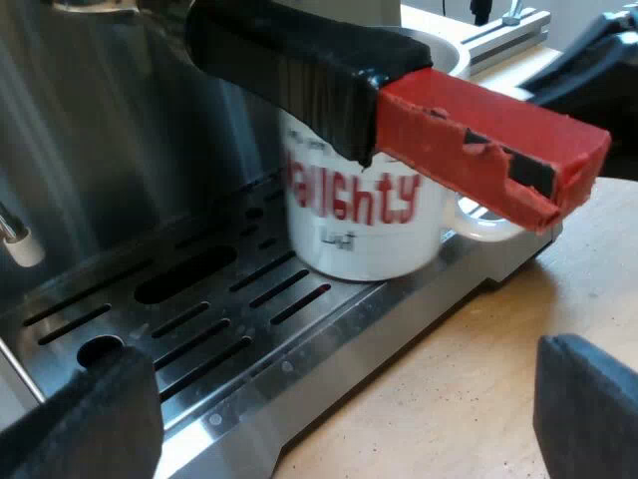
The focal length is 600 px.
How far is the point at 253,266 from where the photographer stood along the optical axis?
300 mm

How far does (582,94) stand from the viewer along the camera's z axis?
23.1 cm

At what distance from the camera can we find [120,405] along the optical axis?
106 millimetres

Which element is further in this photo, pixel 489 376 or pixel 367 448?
pixel 489 376

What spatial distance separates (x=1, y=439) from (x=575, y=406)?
88 mm

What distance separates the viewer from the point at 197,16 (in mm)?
171

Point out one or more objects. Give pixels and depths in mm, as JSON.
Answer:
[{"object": "drip tray", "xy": [339, 334], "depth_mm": 270}, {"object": "mug", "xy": [359, 230], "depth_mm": 268}]

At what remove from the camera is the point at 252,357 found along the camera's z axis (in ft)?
0.84

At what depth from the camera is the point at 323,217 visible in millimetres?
270

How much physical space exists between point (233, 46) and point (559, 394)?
0.12 m

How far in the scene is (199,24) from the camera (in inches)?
6.75

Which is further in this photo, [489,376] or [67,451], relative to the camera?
[489,376]

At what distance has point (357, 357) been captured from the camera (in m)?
0.28

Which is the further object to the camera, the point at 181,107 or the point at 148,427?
the point at 181,107

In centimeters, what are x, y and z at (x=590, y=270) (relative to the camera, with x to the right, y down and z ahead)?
(16.4, 1.0, 37.9)

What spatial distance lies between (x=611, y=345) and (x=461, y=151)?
0.831 ft

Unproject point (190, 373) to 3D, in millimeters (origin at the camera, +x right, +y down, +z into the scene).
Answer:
(-57, 50, 252)

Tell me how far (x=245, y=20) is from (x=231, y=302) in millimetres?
149
